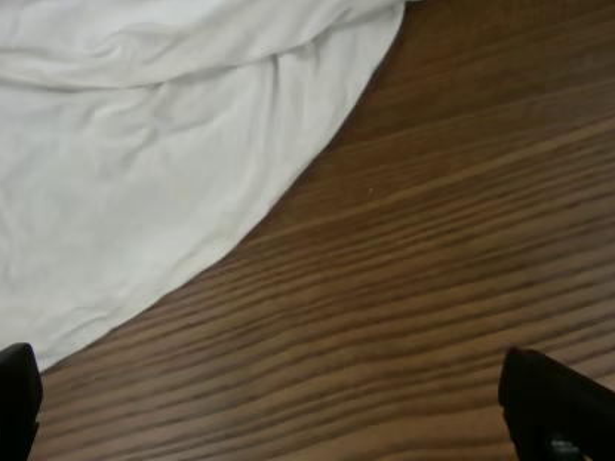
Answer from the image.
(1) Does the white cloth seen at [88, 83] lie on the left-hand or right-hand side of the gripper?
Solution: Left.
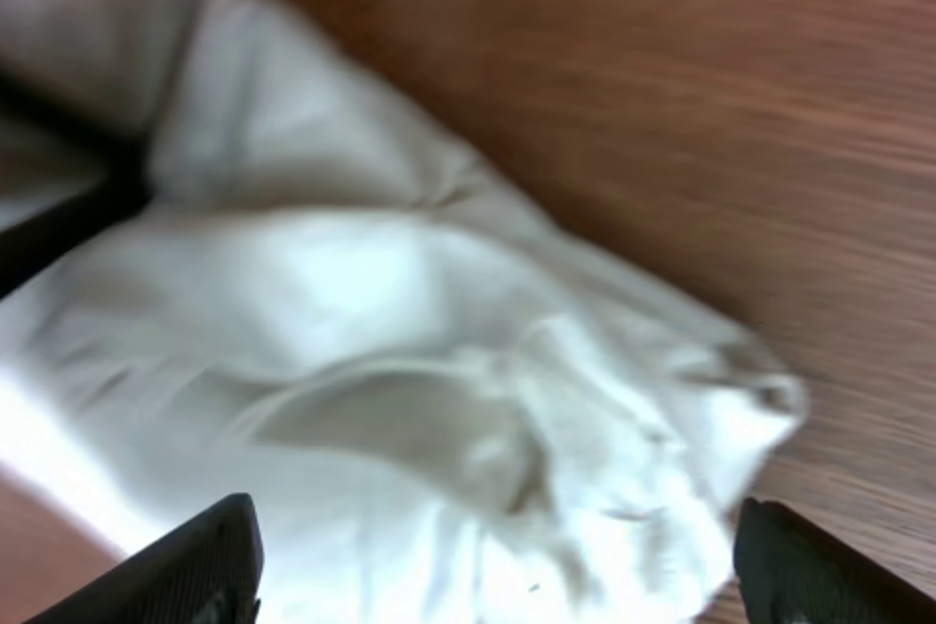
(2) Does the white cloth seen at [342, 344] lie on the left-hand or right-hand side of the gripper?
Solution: Left.
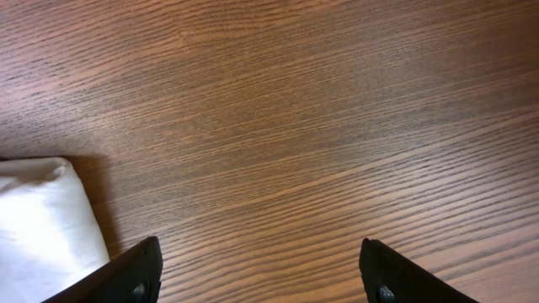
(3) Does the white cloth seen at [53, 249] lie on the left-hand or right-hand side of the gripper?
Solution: Left.
